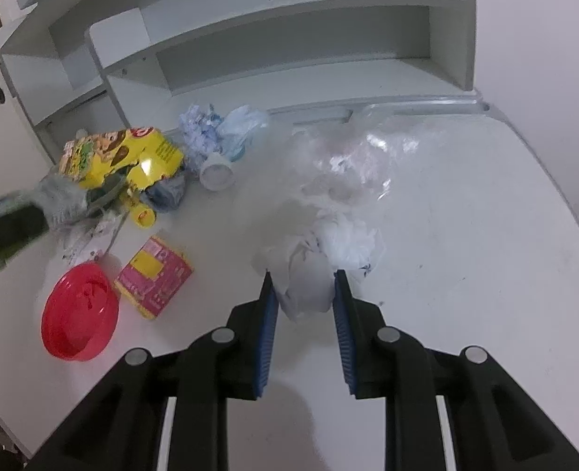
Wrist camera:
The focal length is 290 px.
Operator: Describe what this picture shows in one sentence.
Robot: A black two-fingered gripper is over a white table at some crumpled clear and whitish plastic, with a cluster of colourful items on the left and a white shelf at the back.
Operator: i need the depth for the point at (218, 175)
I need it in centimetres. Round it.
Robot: Close to 24 cm.
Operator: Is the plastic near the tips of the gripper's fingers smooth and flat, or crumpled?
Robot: The plastic is crumpled.
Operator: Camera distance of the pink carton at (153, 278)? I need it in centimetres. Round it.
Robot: Maybe 18 cm.
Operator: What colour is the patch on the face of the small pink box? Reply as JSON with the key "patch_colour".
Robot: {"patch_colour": "yellow"}
